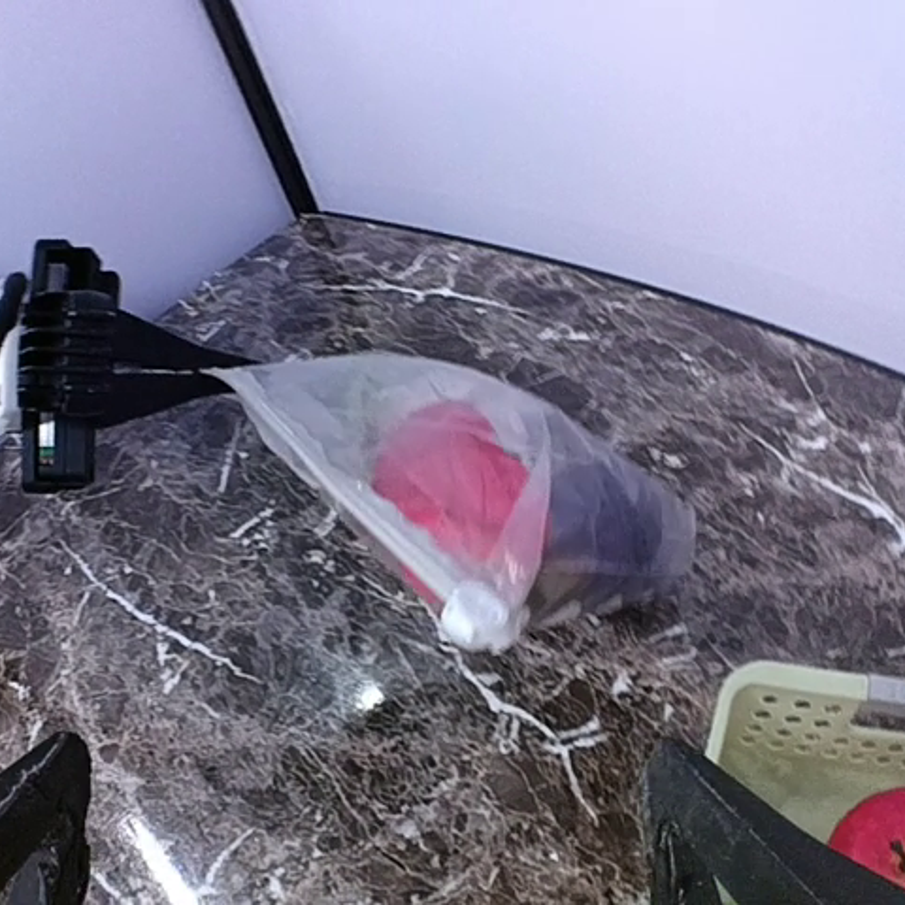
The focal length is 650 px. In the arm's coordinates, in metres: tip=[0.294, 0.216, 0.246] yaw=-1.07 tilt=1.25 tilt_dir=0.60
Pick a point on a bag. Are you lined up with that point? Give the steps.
Bag: at (515, 519)
Where the gripper would land if it went straight down: (516, 898)
Error right in the image ~ 0.028 m
Error up in the image ~ 0.120 m
Image right, in the arm's axes = (cos(yaw), sin(yaw)) = (cos(-1.07), sin(-1.07)) = (0.480, -0.877)
Image up, in the arm's axes = (-sin(yaw), cos(yaw)) = (0.877, 0.480)
Move = error right * image right + error up * image up = 0.028 * (0.480, -0.877) + 0.120 * (0.877, 0.480) = (0.119, 0.033) m
Goal = tip + move = (0.294, 0.216) + (0.119, 0.033) = (0.413, 0.249) m
Distance to move = sqrt(0.119**2 + 0.033**2) = 0.123 m
Lined up (within 0.02 m)? 0.123 >= 0.02, so no
